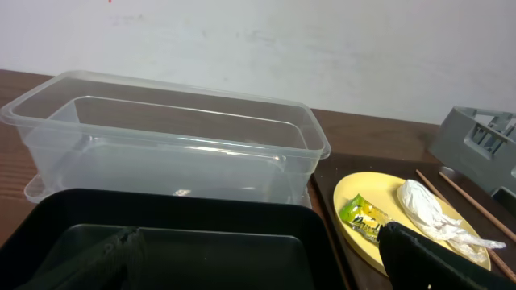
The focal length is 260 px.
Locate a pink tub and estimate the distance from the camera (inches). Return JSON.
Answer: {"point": null, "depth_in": null}
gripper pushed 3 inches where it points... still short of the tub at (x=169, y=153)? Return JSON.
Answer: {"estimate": true}
